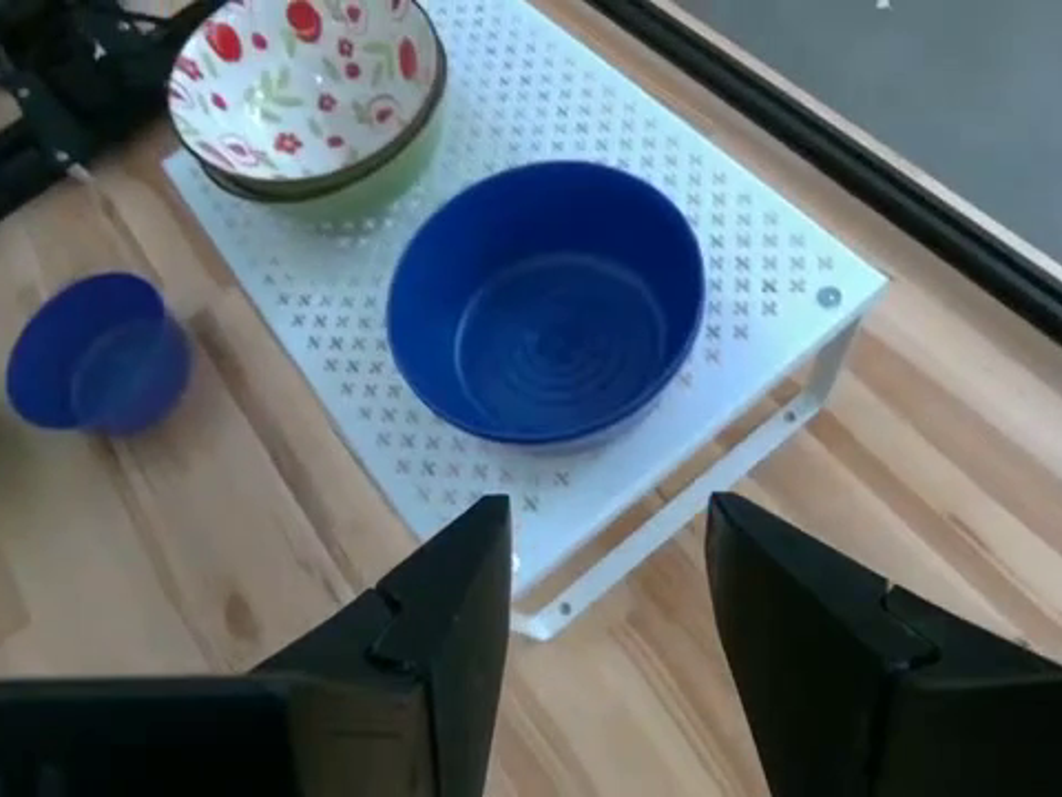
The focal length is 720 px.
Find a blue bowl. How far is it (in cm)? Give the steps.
Position in the image: (100, 357)
Endpoints: (12, 353), (189, 353)
Apparent size = 189 - 12 = 177 px
Real size ≈ 12.0 cm
Distance = focal length · real size / apparent size = 720 · 12.0 / 177 = 48.8 cm
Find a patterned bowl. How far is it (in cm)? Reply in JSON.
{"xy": [306, 76], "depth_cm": 35.4}
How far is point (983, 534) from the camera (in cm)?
37.5
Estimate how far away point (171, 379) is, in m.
0.488
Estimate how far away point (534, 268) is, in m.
0.311
